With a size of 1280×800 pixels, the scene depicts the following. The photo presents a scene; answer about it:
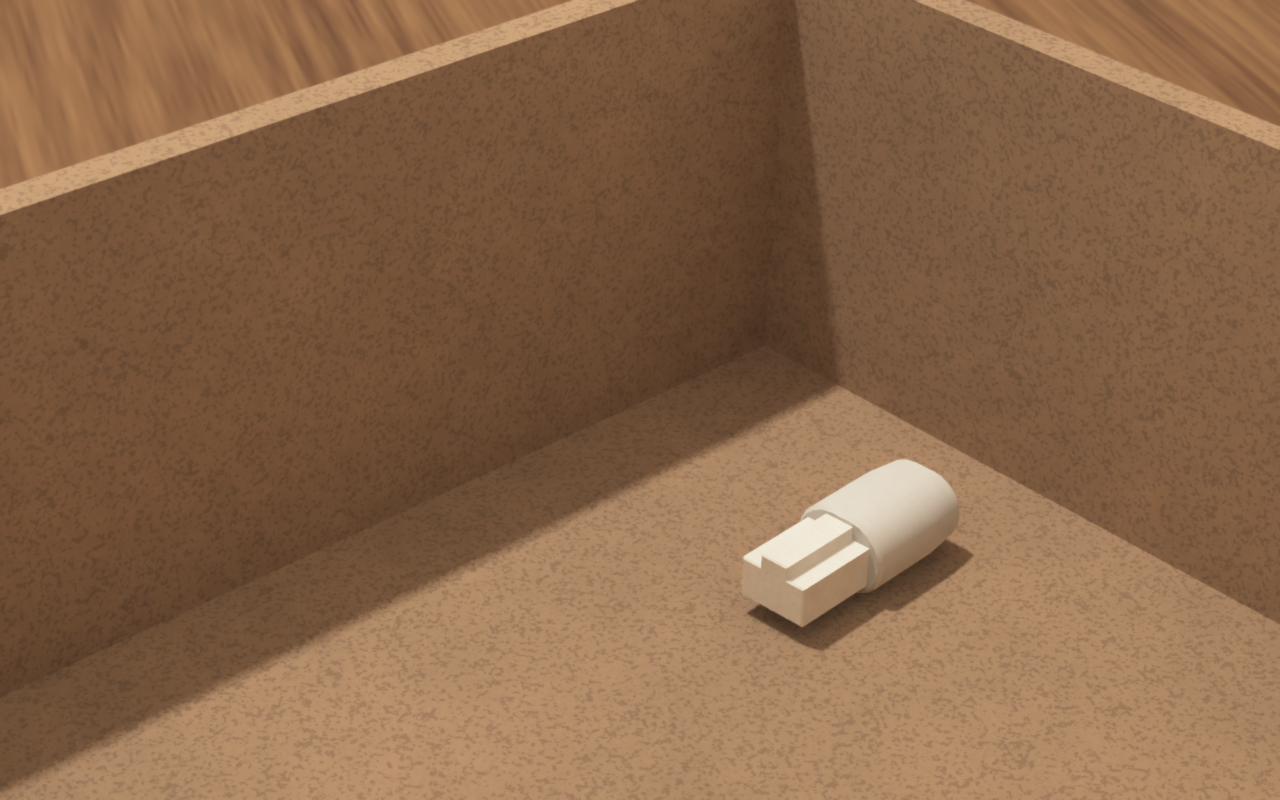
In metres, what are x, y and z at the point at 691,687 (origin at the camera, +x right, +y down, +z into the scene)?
(0.007, 0.040, 0.373)

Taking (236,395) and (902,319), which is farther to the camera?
(902,319)

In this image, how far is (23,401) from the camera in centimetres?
34.9

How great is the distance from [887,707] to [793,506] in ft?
0.168

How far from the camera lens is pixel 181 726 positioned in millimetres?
363

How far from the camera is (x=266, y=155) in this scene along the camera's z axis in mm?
361

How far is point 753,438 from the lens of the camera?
0.430 meters

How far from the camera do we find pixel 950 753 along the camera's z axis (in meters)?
0.362

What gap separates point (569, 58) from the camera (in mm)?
394

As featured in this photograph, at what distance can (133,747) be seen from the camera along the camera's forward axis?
0.358 meters

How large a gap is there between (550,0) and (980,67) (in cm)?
21.0

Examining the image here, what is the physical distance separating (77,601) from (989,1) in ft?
0.986

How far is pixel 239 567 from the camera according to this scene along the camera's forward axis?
38.9 cm

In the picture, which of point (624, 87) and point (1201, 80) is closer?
point (624, 87)

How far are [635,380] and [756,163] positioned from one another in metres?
0.041

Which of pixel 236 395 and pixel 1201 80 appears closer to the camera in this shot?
pixel 236 395

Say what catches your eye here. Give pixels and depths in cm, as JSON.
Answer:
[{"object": "plug", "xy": [852, 541], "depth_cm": 38.8}]

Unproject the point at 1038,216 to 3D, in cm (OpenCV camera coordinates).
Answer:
(6.0, -2.7, 39.8)
